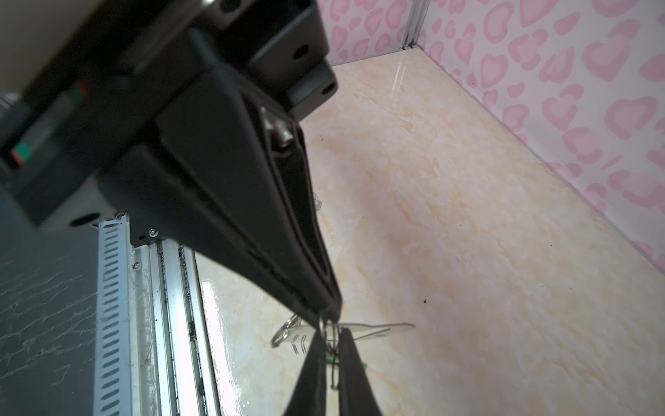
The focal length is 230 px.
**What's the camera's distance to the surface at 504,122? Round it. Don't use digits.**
Fifty-eight centimetres.

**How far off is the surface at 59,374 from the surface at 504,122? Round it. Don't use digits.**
Ninety-two centimetres.

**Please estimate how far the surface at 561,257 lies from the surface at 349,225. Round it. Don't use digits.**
Thirty-seven centimetres.

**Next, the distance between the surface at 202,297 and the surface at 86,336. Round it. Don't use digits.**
Fourteen centimetres.

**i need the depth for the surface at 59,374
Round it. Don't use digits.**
Twenty-nine centimetres.

